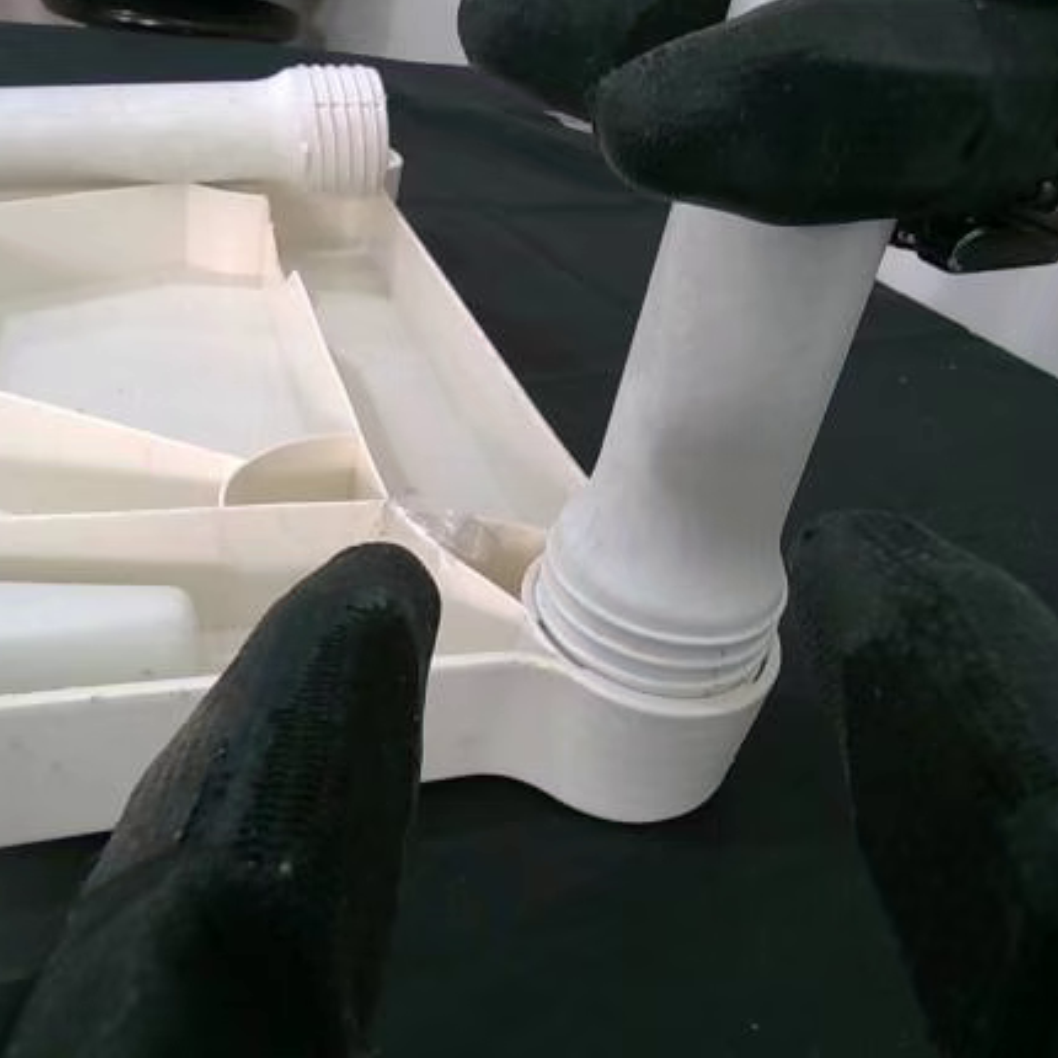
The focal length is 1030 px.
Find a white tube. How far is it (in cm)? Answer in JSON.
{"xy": [311, 129], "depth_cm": 38.6}
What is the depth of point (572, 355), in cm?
43.2
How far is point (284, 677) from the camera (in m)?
0.07
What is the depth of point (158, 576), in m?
0.21
